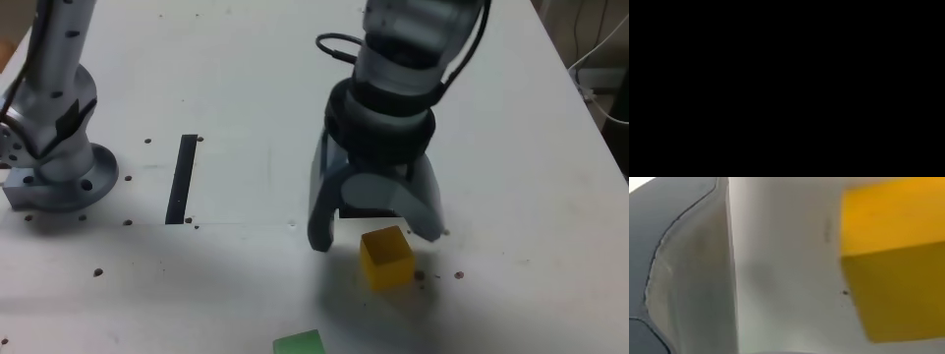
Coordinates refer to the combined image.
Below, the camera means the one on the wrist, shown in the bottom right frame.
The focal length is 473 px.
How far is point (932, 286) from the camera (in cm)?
13.9
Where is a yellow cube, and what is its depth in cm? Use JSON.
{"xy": [917, 255], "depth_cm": 13.5}
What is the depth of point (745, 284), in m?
0.217
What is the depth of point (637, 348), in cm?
7.3
